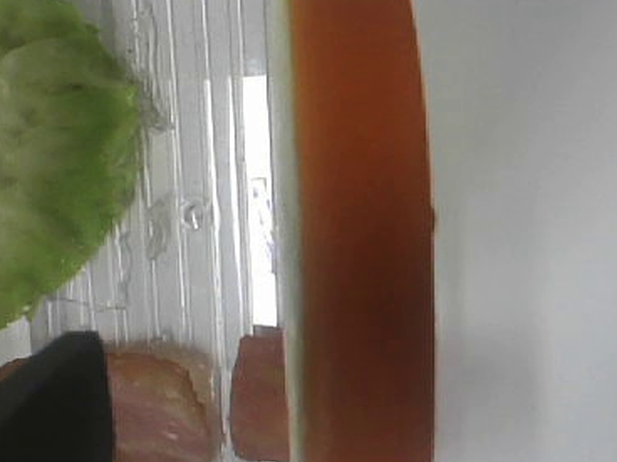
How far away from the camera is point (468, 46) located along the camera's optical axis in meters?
0.228

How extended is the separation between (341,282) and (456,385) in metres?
0.147

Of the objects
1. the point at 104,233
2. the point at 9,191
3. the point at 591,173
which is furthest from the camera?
the point at 104,233

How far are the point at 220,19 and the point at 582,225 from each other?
0.120m

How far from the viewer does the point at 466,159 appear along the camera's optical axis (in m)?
0.236

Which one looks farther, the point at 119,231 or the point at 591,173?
the point at 119,231

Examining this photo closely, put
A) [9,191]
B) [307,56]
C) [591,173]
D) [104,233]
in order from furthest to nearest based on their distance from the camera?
[104,233], [9,191], [591,173], [307,56]

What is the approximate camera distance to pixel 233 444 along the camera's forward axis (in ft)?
0.897

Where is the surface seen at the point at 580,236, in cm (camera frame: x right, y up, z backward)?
(7.7, -0.2, -23.3)

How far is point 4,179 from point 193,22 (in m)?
0.070

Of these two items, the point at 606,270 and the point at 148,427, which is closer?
the point at 606,270

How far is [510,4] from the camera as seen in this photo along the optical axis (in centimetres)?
22.2

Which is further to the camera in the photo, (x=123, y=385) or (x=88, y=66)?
(x=123, y=385)

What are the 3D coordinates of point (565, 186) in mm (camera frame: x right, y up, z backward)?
(72, 12, -230)

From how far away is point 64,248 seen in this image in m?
0.264

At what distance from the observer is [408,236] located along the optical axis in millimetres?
117

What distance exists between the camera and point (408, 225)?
0.382ft

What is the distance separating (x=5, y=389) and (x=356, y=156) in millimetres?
52

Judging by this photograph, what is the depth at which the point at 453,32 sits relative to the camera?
0.228 meters

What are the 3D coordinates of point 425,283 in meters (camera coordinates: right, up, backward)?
(0.016, -0.007, -0.119)

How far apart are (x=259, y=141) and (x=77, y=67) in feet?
0.187

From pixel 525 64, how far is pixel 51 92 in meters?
0.136

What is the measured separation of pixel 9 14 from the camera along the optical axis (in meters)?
0.240
